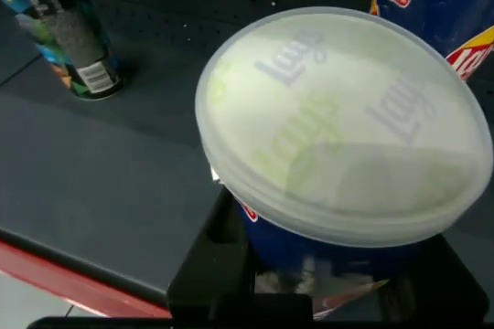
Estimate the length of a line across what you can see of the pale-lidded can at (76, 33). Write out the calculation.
Physical size ≈ 6.5 cm
Endpoints: (44, 57), (97, 18)
Apparent size = √((97 - 44)² + (57 - 18)²) = 66 px
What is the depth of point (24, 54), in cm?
40.6
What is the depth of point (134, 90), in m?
0.364
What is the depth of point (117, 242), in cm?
25.4
